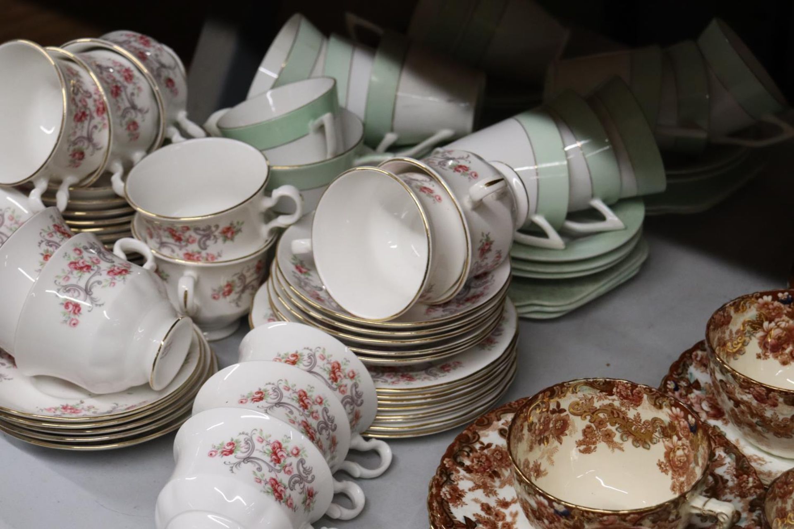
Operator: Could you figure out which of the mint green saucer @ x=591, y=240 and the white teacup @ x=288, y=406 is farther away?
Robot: mint green saucer
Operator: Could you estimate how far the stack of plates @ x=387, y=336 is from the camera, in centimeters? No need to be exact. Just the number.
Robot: 81
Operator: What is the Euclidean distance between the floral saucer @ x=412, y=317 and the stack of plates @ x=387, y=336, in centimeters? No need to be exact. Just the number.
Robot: 2
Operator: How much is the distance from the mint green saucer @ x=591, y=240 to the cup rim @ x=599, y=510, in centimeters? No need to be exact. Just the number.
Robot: 31
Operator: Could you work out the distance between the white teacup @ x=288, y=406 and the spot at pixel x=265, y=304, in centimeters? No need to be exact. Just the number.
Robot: 16
